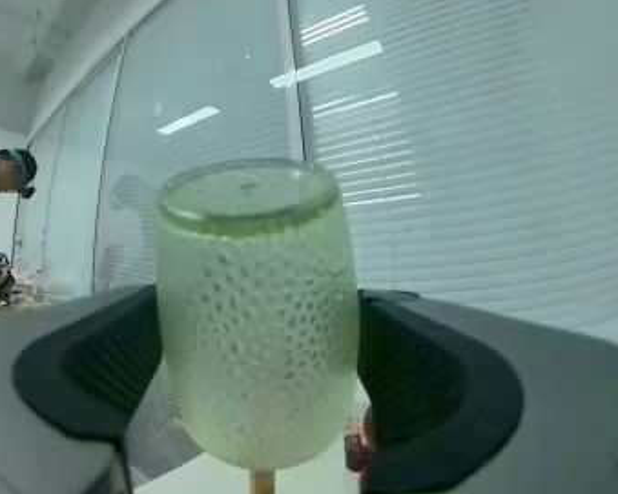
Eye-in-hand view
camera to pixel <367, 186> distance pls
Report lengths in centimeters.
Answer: It's 55.2 cm away.
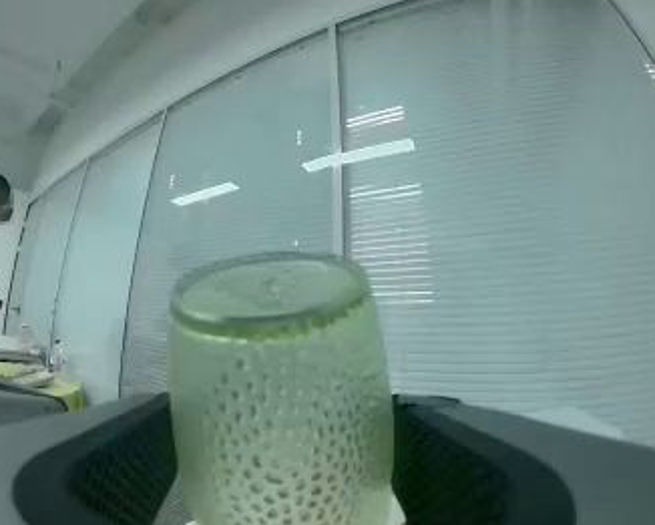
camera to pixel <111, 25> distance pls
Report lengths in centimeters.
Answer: It's 171.0 cm away.
